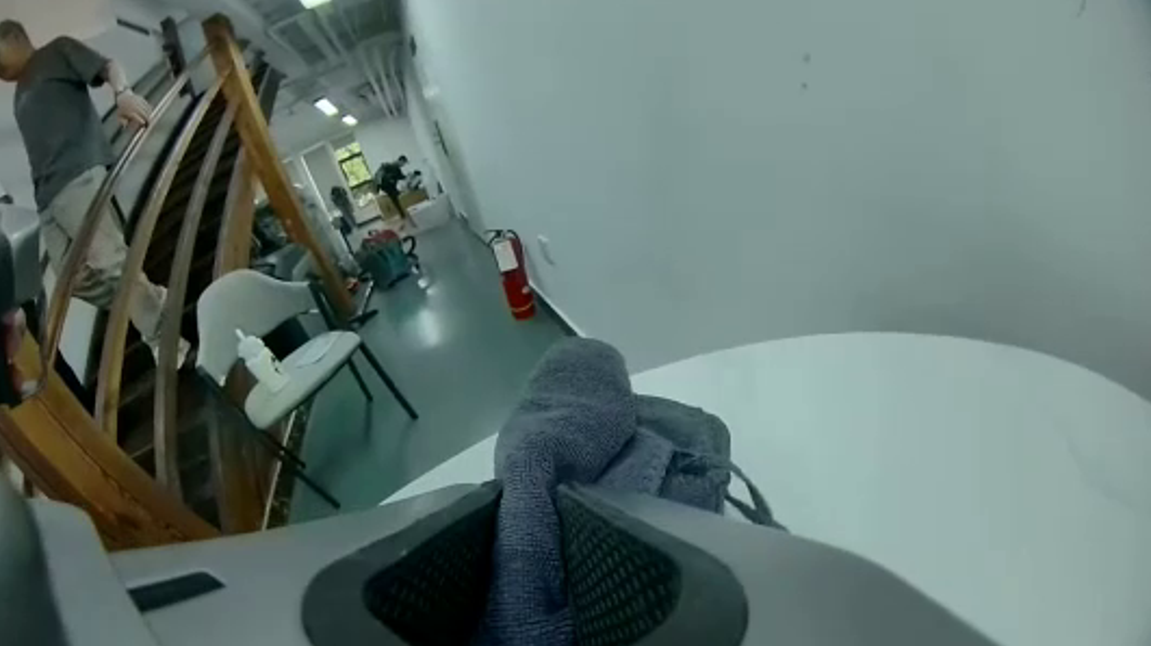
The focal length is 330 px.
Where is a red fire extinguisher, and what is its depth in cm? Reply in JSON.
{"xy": [506, 248], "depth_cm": 151.3}
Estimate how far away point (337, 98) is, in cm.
329.6
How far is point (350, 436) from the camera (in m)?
1.35
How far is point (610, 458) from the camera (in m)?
0.12
